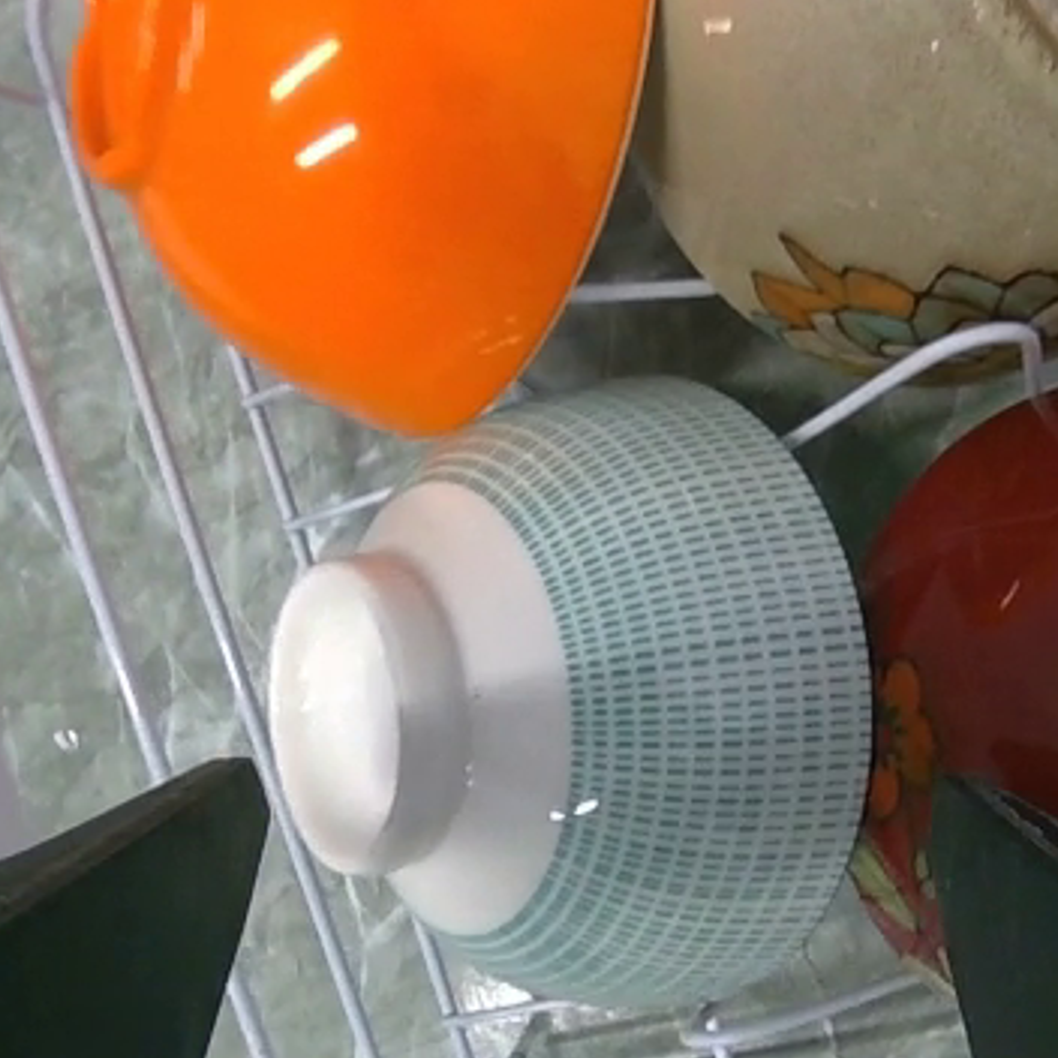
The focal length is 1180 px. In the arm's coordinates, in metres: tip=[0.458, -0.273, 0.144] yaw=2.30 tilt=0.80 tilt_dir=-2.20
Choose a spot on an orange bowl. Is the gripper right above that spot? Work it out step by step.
Orange bowl: at (359, 127)
Going straight down, the gripper lands at: (617, 773)
Gap right in the image ≈ -0.035 m
Gap up in the image ≈ 0.087 m
Image right, in the arm's axes = (cos(yaw), sin(yaw)) = (cos(2.30), sin(2.30)) = (-0.666, 0.746)
Image up, in the arm's axes = (-sin(yaw), cos(yaw)) = (-0.746, -0.666)
Move = gap right * image right + gap up * image up = -0.035 * (-0.666, 0.746) + 0.087 * (-0.746, -0.666) = (-0.042, -0.084) m
New position = tip + move = (0.458, -0.273) + (-0.042, -0.084) = (0.416, -0.357) m
Distance to move = sqrt((-0.042)^2 + (-0.084)^2) = 0.094 m
Lined up (within 0.02 m)? 0.094 >= 0.02, so no
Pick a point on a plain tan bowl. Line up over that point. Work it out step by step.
Plain tan bowl: at (915, 133)
Going straight down, the gripper lands at: (617, 773)
Gap right in the image ≈ 0.037 m
Gap up in the image ≈ 0.082 m
Image right, in the arm's axes = (cos(yaw), sin(yaw)) = (cos(2.30), sin(2.30)) = (-0.666, 0.746)
Image up, in the arm's axes = (-sin(yaw), cos(yaw)) = (-0.746, -0.666)
Move = gap right * image right + gap up * image up = 0.037 * (-0.666, 0.746) + 0.082 * (-0.746, -0.666) = (-0.086, -0.027) m
New position = tip + move = (0.458, -0.273) + (-0.086, -0.027) = (0.372, -0.300) m
Distance to move = sqrt((-0.086)^2 + (-0.027)^2) = 0.090 m
Already lined up (within 0.02 m)? 0.090 >= 0.02, so no
